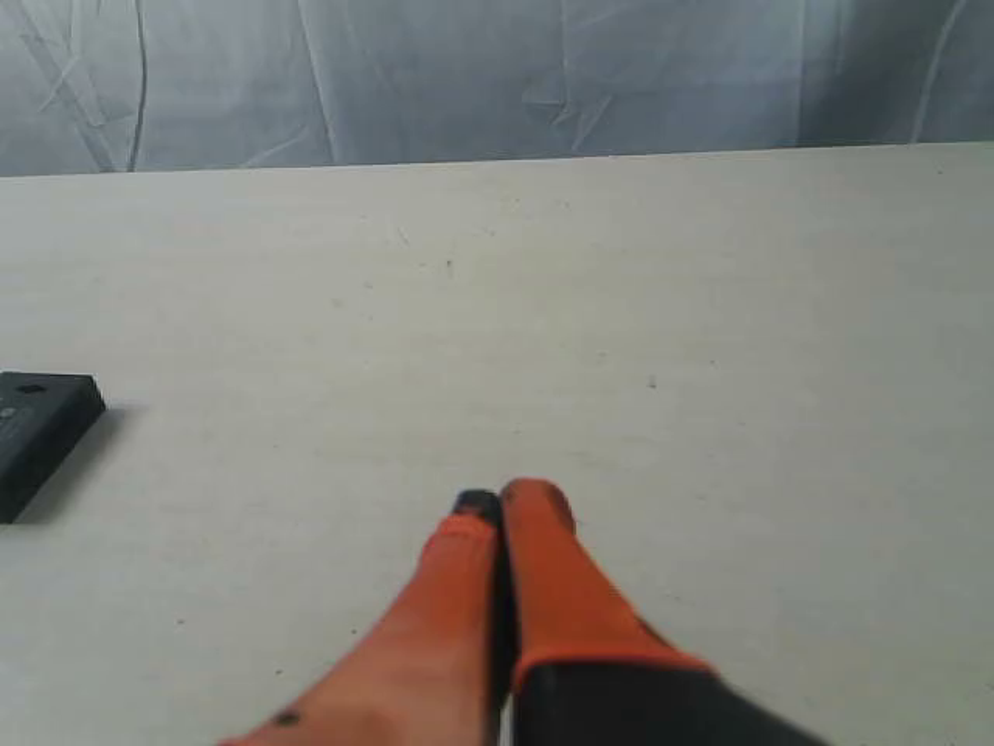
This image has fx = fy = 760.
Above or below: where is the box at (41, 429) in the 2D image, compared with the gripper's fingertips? above
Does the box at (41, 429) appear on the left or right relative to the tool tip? left
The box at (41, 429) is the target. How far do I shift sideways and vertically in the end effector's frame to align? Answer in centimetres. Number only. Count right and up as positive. (-21.9, -9.7)
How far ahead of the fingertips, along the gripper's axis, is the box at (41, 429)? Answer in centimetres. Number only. 23.8
